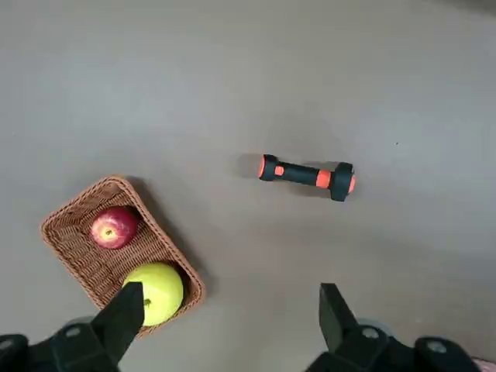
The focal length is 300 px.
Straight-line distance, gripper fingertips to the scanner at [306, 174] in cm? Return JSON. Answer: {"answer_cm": 41.8}
